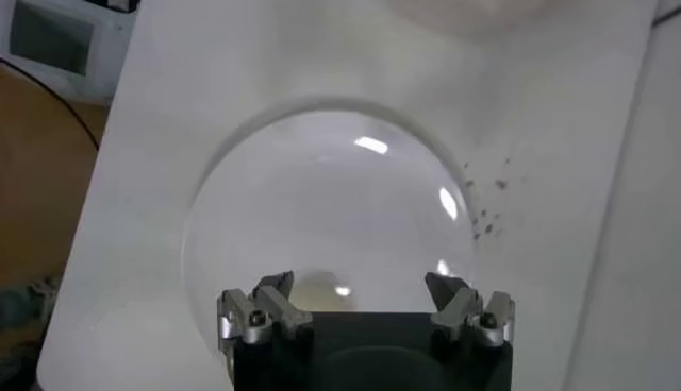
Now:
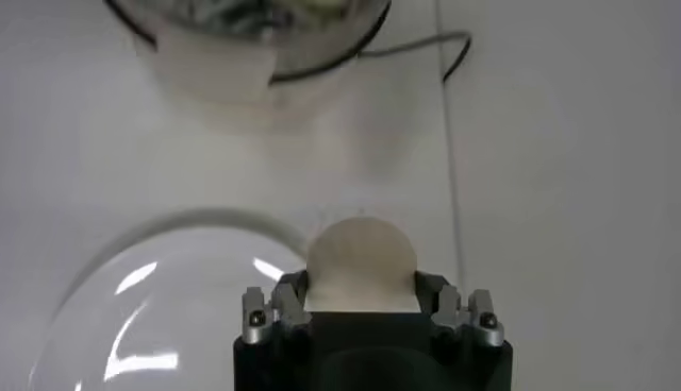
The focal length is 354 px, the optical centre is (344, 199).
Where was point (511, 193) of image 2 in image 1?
[659, 204]
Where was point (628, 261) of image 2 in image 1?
out of view
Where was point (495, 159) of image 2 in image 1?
[653, 163]
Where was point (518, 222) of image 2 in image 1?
[656, 236]
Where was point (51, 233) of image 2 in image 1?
[212, 113]
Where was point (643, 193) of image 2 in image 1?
out of view
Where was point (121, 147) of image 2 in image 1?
[289, 46]
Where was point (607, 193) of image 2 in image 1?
out of view
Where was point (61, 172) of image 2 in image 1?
[231, 57]
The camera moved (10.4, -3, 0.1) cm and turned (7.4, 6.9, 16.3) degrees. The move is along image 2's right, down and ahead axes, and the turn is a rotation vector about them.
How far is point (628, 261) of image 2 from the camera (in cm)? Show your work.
Match in image 1: out of view, so can't triangulate
Depth: about 48.8 cm
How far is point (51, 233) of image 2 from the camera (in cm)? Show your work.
Match in image 1: (212, 113)
Lens distortion: small
Without the rotation = (212, 113) rotated by (-7.4, -6.9, -16.3) degrees = (151, 204)
Shift in x = 151 - 51 = 100 px
Pixels from centre = 151 - 344 = -193 px
Depth = (focal length * move right - pixels from centre * move ahead) / shift = (354 * 10.4 - (-193) * 0.1) / 100 = (3681.6 - (-19.3)) / 100 = 3700.9 / 100 = 37.0 cm
